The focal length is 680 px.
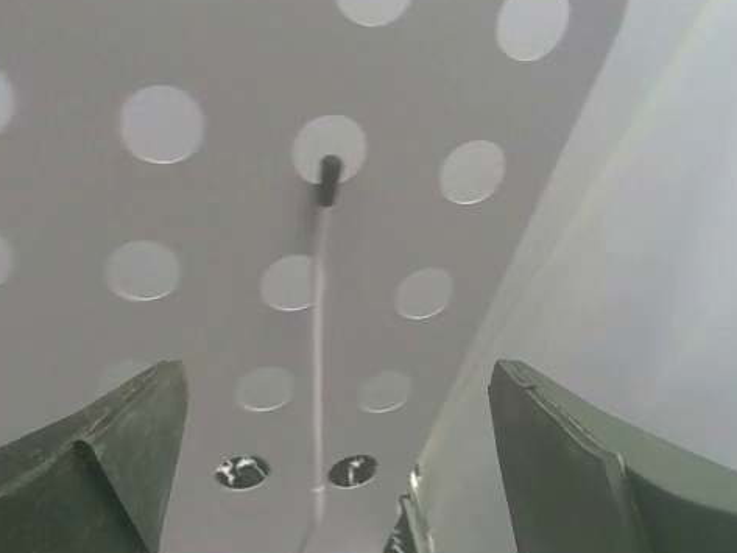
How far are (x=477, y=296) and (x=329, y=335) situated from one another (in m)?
0.05

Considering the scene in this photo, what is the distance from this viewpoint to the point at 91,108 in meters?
0.16

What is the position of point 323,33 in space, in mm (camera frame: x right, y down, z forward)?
(-11, -59, 164)

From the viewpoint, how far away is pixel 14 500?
2.79 inches

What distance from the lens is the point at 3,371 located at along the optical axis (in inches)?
7.64

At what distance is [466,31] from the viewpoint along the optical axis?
0.17 metres

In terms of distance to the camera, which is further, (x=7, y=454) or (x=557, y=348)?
(x=557, y=348)

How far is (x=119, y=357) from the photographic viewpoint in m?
0.20

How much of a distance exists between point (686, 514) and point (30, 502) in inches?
2.71

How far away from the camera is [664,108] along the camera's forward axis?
0.65 meters

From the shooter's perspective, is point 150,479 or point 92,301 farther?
point 92,301

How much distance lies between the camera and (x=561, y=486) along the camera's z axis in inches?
3.98

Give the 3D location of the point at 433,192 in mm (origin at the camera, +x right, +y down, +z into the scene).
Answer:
(19, -24, 197)

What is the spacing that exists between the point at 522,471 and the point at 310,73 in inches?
4.18

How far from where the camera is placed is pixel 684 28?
2.113ft

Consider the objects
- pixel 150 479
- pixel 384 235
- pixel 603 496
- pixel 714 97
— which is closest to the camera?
pixel 603 496

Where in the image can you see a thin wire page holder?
[320, 293]

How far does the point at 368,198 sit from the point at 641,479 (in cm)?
12.7
